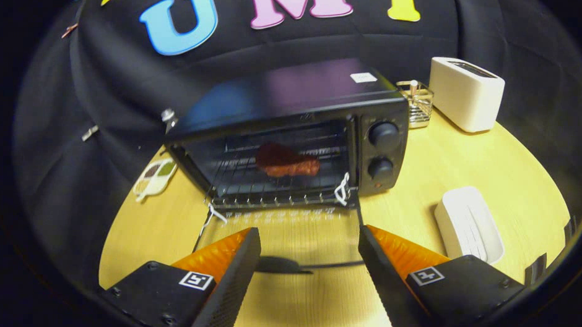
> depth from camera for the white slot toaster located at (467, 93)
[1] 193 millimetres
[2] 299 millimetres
[2]
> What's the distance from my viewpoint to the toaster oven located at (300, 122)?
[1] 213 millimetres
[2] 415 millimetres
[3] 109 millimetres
[1]
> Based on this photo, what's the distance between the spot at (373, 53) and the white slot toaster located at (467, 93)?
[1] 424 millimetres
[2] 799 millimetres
[1]
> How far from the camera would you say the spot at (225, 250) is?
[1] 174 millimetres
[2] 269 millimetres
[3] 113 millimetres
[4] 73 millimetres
[3]
